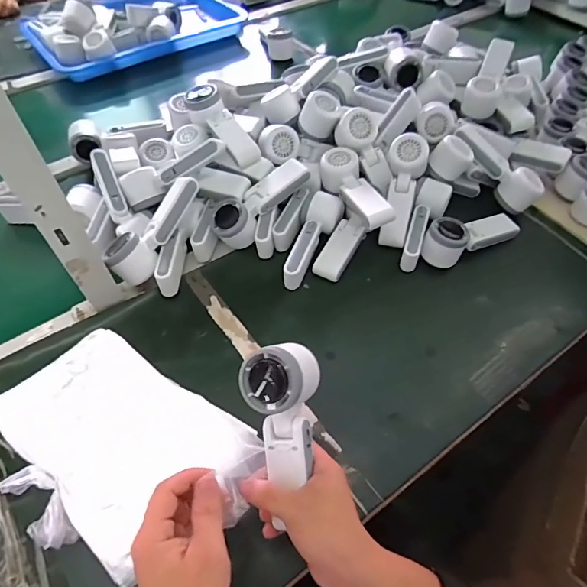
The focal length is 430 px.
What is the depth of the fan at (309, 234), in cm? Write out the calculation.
Endpoints: (333, 194), (286, 288)
Real size ≈ 15.5 cm
Size in the image = √((333 - 286)² + (288 - 194)²) = 105 px
Distance = focal length × real size / size in the image = 430 × 15.5 / 105 = 63.5 cm
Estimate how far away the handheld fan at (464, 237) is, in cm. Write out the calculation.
Endpoints: (421, 256), (507, 216)
Real size ≈ 14.6 cm
Size in the image = √((507 - 421)² + (256 - 216)²) = 95 px
Distance = focal length × real size / size in the image = 430 × 14.6 / 95 = 66.1 cm
